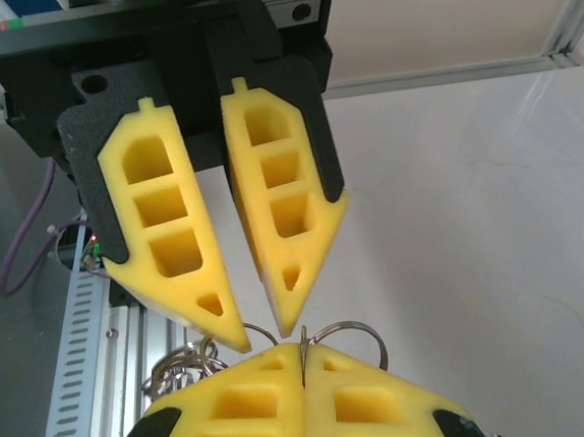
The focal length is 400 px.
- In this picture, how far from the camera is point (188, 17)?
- Roughly 4.2 inches.
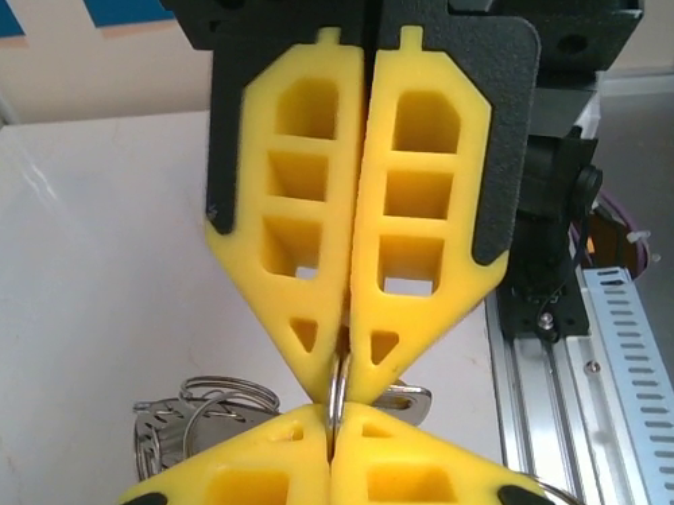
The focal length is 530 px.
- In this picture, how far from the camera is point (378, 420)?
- Roughly 3.3 inches.
